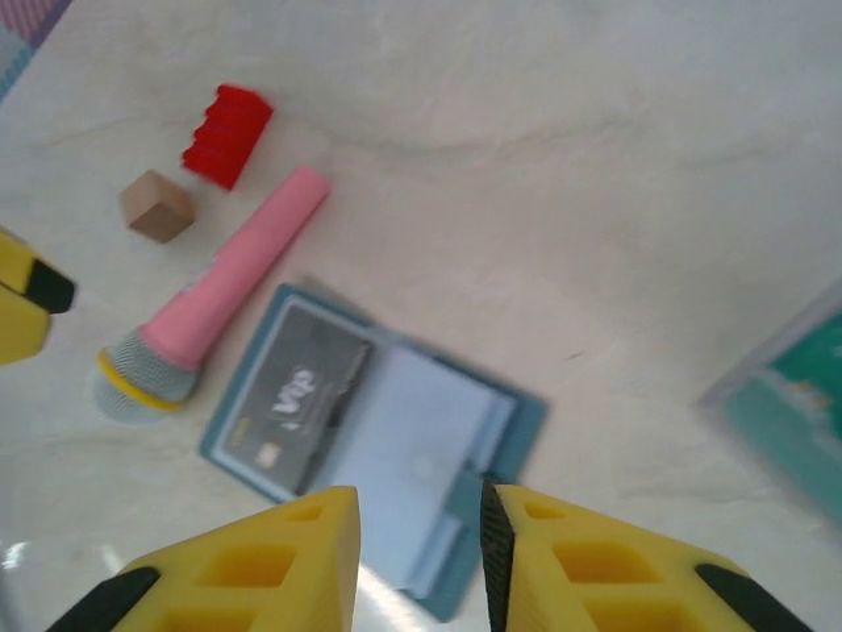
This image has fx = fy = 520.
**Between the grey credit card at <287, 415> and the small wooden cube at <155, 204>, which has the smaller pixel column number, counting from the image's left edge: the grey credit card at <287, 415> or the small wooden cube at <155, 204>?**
the small wooden cube

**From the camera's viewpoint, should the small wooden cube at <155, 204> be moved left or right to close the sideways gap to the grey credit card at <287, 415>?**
right

